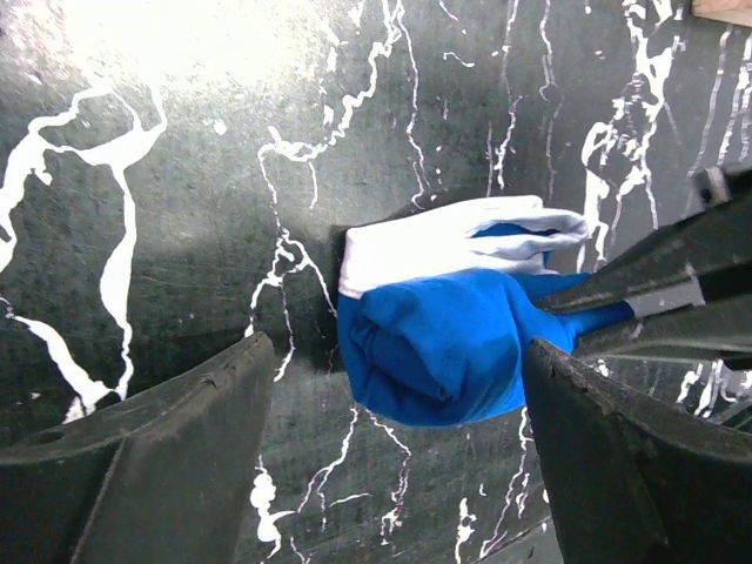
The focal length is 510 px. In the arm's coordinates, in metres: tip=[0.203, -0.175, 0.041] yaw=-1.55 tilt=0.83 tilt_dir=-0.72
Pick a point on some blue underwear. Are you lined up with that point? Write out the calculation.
Blue underwear: at (444, 347)
Where the gripper would land if lowered vertically: (396, 347)
Offset right in the image ~ 0.006 m
Offset up in the image ~ 0.004 m
Image right, in the arm's axes = (cos(yaw), sin(yaw)) = (cos(-1.55), sin(-1.55)) = (0.021, -1.000)
Image up, in the arm's axes = (-sin(yaw), cos(yaw)) = (1.000, 0.021)
Move = offset right * image right + offset up * image up = 0.006 * (0.021, -1.000) + 0.004 * (1.000, 0.021) = (0.004, -0.006) m
New position = tip + move = (0.203, -0.175) + (0.004, -0.006) = (0.207, -0.181) m
Length of the move = sqrt(0.004**2 + (-0.006)**2) = 0.007 m
Lined up (within 0.02 m)? 0.007 < 0.02, so yes
